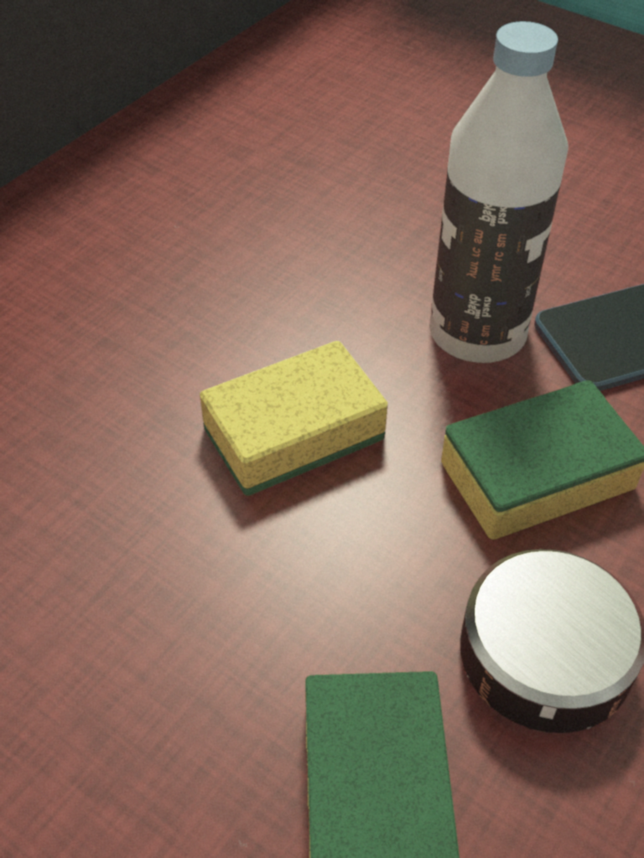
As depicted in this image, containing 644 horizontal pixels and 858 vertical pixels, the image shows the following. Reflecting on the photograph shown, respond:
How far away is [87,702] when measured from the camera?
1.613 ft

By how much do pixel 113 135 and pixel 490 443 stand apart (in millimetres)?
424

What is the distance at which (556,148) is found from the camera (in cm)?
54.0

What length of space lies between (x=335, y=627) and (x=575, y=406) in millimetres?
185

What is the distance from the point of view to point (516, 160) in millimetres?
533

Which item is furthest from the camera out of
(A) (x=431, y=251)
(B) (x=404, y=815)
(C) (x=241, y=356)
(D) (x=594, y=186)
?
(D) (x=594, y=186)

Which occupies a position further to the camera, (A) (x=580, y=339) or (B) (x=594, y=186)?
(B) (x=594, y=186)

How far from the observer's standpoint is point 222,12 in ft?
2.863

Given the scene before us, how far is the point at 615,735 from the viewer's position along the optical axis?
0.483m

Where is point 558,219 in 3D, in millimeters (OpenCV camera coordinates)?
(169, -150, 736)

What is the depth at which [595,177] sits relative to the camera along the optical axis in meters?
0.769

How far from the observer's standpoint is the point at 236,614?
524 mm

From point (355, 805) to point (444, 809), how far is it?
0.037 m

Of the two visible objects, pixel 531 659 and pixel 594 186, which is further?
pixel 594 186

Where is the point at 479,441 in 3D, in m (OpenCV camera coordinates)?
(0.085, 0.007, 0.559)

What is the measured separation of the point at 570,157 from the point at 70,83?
15.01 inches

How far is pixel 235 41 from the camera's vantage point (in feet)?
2.938
